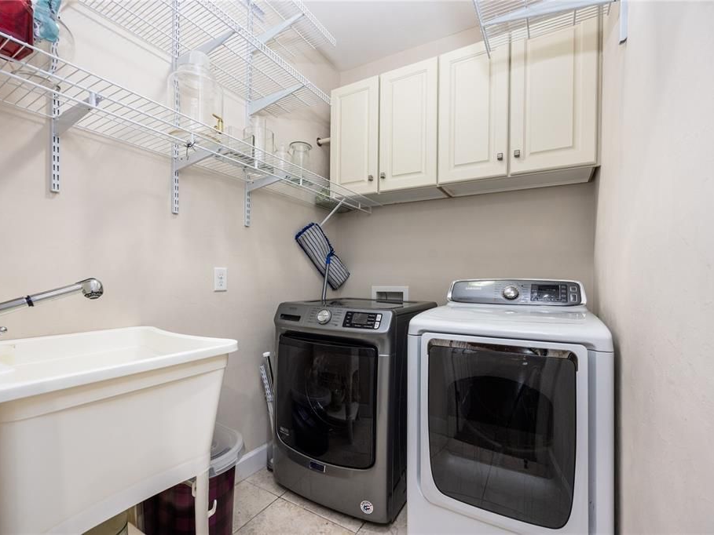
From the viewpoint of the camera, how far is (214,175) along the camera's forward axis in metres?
1.67

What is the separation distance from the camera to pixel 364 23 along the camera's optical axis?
6.76 ft

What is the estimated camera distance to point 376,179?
6.52 ft

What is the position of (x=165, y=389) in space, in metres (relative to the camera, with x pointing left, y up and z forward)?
(0.52, -0.33, 0.89)

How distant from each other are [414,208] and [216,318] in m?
1.44

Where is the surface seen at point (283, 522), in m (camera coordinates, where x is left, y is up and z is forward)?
(0.33, -1.16, 1.47)

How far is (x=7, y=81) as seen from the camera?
100cm

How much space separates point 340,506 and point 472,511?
2.11 feet

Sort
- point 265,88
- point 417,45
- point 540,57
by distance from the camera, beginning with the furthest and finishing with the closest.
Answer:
point 417,45
point 265,88
point 540,57

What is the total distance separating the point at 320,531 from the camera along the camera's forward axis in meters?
1.43

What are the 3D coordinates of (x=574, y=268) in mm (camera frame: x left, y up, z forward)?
(-1238, -8, 1786)

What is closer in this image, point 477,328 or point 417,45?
point 477,328

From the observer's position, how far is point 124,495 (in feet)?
2.75

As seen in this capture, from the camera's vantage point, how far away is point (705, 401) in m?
0.53

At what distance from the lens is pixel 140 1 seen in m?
1.24

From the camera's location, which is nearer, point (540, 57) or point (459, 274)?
point (540, 57)

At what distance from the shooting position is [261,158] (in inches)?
62.1

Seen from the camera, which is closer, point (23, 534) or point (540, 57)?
point (23, 534)

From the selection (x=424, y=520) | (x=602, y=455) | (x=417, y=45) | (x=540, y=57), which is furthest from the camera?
(x=417, y=45)

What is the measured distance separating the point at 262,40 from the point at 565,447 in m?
2.13

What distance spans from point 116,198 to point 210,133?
1.48ft

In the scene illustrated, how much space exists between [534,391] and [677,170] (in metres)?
0.76

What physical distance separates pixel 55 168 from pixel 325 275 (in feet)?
4.70
